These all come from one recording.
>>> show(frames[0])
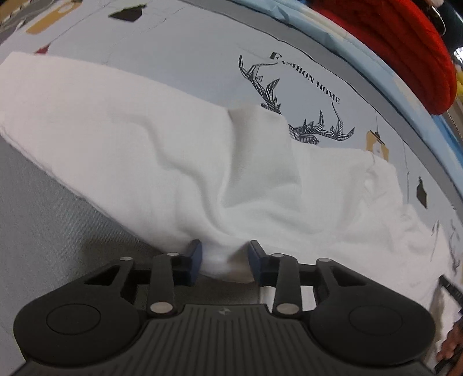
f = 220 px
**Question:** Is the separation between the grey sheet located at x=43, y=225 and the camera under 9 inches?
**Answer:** yes

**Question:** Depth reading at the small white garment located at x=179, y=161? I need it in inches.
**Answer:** 6.4

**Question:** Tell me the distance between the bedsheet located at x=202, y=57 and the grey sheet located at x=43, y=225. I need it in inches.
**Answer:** 10.0

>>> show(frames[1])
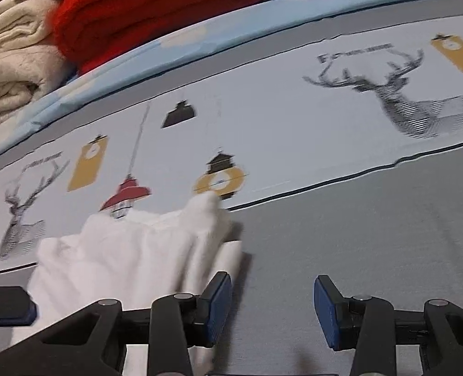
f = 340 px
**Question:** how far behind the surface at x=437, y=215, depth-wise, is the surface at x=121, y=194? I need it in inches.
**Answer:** 7.3

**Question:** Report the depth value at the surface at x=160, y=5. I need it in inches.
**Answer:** 29.9

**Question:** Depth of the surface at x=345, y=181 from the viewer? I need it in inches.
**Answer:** 13.0

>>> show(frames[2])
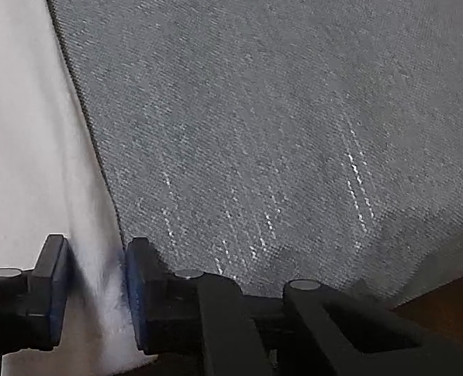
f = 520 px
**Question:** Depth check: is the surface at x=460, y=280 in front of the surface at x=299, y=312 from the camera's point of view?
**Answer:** no

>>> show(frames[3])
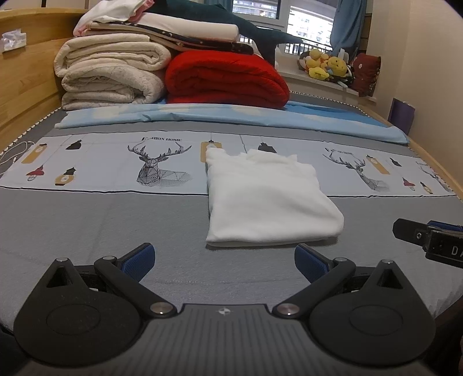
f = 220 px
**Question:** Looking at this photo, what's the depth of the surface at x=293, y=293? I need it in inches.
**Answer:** 11.3

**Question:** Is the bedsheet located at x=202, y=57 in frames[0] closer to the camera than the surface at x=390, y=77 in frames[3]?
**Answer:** yes

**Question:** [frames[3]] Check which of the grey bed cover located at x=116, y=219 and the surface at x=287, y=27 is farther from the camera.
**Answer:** surface at x=287, y=27

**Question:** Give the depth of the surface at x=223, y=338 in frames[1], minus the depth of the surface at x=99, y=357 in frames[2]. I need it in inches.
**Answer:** 4.8

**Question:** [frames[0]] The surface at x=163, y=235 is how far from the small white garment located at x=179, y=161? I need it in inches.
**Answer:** 2.2

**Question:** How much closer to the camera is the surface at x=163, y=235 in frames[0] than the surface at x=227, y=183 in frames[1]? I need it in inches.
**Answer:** 9.3

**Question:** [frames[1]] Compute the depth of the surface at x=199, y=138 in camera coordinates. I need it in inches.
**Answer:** 18.5

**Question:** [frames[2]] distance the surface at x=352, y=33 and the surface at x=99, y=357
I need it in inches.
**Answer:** 5.8

